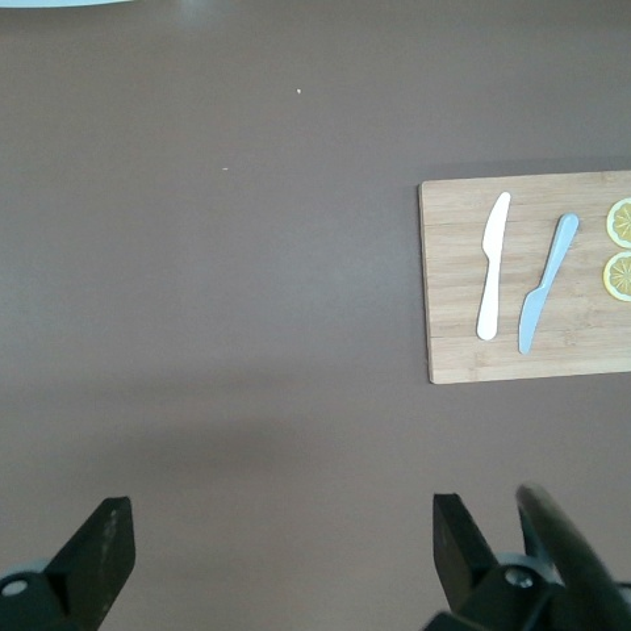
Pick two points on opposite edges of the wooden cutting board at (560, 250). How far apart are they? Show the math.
Physical span ≈ 23.4 cm
Edge pixels: (556, 175), (567, 373)
Span in the image = √((567 - 556)² + (373 - 175)²) = 198 px
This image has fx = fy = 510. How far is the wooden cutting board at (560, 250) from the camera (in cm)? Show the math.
Distance from the camera = focal length × physical span / span in the image = 510 × 23.4 / 198 = 60.3 cm
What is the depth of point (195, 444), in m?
0.602
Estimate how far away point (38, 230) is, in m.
0.597
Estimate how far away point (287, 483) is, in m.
0.604
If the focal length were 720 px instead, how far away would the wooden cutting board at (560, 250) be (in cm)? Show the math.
Distance from the camera = focal length × physical span / span in the image = 720 × 23.4 / 198 = 85.1 cm
